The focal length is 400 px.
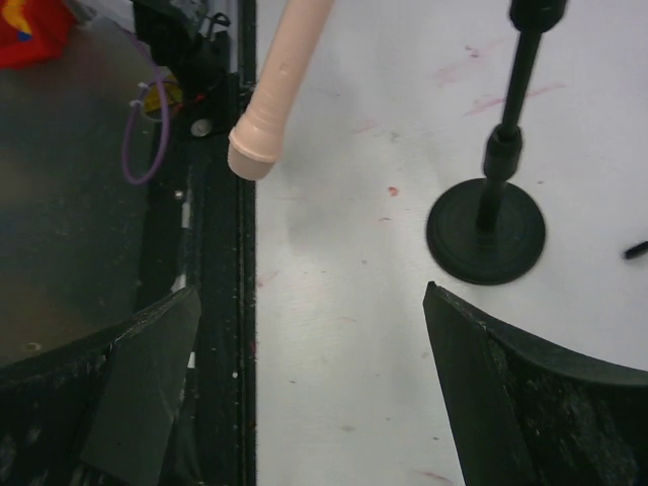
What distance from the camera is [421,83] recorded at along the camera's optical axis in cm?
48.1

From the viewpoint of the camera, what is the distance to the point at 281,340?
1.286ft

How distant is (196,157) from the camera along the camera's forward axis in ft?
1.70

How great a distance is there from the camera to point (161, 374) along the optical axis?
11.6cm

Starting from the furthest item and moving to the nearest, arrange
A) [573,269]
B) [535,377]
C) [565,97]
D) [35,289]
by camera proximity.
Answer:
[35,289] > [565,97] > [573,269] > [535,377]

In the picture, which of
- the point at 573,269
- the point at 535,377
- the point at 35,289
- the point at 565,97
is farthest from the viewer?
the point at 35,289

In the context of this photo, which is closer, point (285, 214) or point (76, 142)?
point (285, 214)

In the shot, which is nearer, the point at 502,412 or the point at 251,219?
the point at 502,412

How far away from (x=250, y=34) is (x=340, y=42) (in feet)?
0.50

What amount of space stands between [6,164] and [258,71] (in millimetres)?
421

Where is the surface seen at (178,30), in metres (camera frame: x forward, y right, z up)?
(0.454, -0.171, 0.247)

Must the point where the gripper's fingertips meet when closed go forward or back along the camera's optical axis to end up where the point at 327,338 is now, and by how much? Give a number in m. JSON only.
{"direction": "forward", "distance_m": 0.233}

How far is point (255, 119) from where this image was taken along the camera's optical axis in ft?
1.11

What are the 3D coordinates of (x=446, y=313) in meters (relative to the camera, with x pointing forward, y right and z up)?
(0.123, 0.037, -0.021)

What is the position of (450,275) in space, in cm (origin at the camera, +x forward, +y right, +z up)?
(37.8, 11.7, -2.9)

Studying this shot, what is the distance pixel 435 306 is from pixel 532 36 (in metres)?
0.14

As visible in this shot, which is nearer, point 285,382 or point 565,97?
point 285,382

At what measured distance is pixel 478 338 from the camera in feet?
0.32

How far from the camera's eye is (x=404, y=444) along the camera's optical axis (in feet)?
1.08

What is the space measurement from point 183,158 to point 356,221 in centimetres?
25.5

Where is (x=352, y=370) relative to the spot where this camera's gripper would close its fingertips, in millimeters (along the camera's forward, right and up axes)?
(215, 30, -95)

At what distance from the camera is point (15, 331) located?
473mm

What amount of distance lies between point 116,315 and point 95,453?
16.32 inches

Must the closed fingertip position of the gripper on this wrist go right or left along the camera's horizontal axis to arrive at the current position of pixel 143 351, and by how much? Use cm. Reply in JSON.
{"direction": "left", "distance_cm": 4.2}

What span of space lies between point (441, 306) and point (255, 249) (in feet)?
1.11

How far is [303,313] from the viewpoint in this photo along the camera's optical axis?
0.40 meters

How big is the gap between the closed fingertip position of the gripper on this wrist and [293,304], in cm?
26.0
